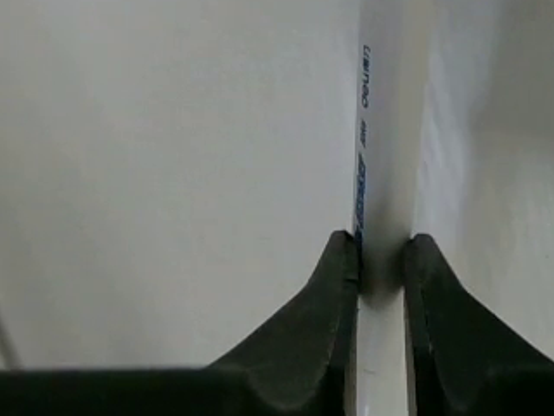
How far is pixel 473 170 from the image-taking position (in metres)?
0.17

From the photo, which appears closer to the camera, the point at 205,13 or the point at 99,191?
the point at 205,13

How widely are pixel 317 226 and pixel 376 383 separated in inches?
2.20

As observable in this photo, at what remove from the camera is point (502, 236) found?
0.18 meters

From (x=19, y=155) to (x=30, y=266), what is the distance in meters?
0.05

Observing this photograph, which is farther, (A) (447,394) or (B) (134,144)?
(B) (134,144)

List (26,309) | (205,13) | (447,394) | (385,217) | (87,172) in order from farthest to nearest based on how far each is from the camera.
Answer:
(26,309), (87,172), (205,13), (385,217), (447,394)

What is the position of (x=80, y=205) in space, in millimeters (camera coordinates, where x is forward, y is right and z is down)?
(265, -70, -2)

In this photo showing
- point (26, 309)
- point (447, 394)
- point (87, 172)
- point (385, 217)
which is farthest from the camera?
point (26, 309)

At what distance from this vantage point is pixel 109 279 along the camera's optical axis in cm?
27.4

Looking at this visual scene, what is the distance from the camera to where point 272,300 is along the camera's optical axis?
0.769 ft

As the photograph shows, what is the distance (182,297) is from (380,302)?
4.64 inches

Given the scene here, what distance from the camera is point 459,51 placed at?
0.16m

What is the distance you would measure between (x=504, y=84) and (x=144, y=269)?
0.502ft

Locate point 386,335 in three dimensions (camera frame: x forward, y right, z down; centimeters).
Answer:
(16.1, 2.6, 3.0)

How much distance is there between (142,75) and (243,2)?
0.05 meters

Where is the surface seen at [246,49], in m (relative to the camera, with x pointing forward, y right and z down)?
(0.198, -0.009, -0.046)

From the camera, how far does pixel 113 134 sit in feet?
0.79

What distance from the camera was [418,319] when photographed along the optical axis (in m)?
0.10

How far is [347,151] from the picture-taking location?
0.637ft

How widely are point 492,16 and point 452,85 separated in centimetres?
2.1

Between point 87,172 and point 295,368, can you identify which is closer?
point 295,368

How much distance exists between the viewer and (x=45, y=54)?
0.24 meters
